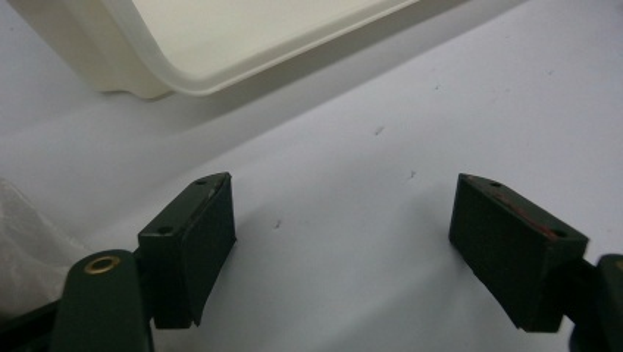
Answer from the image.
| camera range to pixel (91,15) | 9.0 centimetres |
| pixel (96,210) depth from viewpoint | 10.8 centimetres |
| foreground pick, pixel (160,75) vs pixel (247,167) | pixel (160,75) |
| pixel (363,219) distance to camera | 10.7 centimetres |
